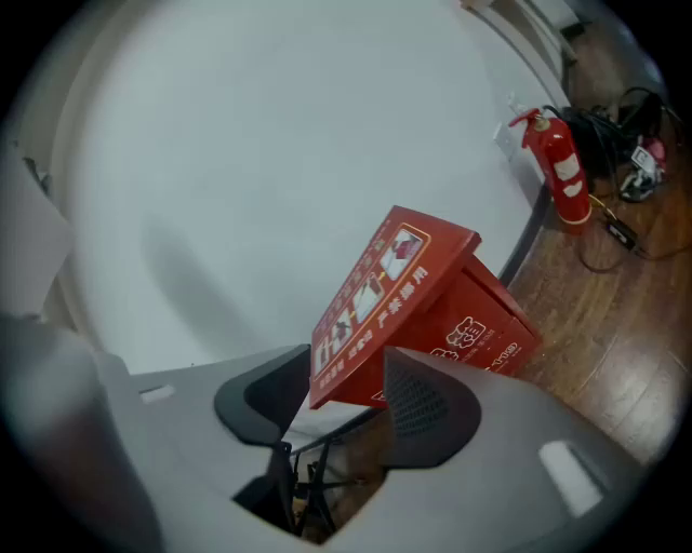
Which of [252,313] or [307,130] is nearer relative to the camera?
[307,130]

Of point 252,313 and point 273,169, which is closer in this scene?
point 273,169

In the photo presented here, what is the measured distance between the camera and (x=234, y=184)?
278 mm

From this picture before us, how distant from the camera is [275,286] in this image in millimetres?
367

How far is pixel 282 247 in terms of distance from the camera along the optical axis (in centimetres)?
34.4

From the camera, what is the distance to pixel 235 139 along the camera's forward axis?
0.786 feet

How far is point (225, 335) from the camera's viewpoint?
0.40m

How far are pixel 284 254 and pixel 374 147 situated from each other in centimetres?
30.1

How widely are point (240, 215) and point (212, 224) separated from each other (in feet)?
0.26

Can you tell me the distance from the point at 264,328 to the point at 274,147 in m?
0.43

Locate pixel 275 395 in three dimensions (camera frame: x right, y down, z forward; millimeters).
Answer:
(-33, 56, 61)

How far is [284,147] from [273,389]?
0.38 metres

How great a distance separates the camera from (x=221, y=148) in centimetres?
24.1

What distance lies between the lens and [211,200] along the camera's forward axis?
0.28 m

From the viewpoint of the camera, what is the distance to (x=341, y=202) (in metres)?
0.32

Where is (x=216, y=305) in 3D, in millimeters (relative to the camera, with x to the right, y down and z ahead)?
(-354, 83, 372)
